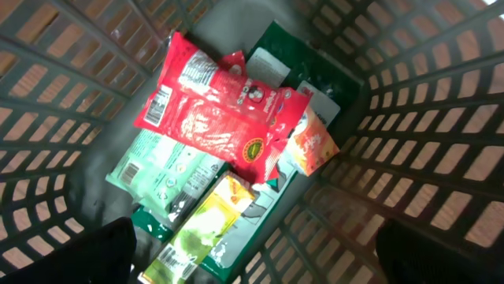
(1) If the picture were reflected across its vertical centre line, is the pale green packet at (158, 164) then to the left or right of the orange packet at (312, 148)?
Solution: right
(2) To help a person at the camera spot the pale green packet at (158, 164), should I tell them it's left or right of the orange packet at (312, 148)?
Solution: left
